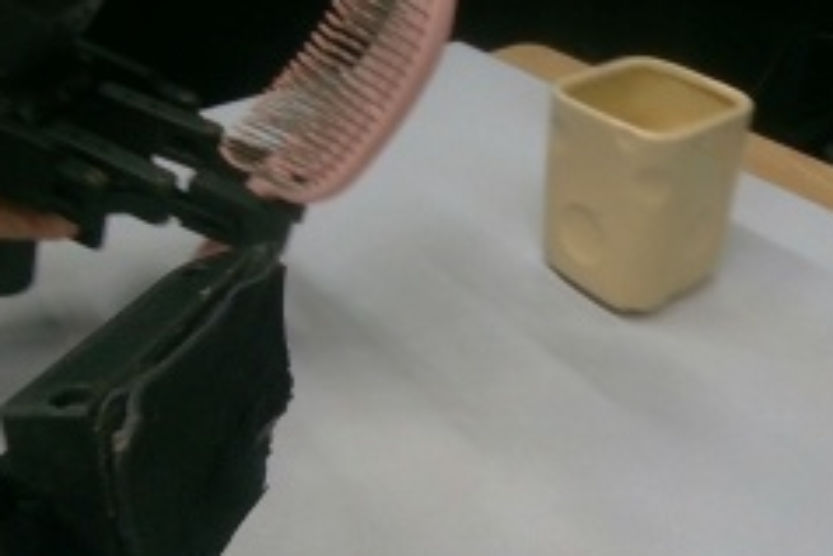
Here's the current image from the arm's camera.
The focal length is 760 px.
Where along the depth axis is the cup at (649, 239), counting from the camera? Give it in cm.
Roughly 36.9 cm from the viewpoint.

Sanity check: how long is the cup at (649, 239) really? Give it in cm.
Roughly 13.5 cm at its longest.

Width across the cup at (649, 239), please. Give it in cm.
9.6 cm, roughly.

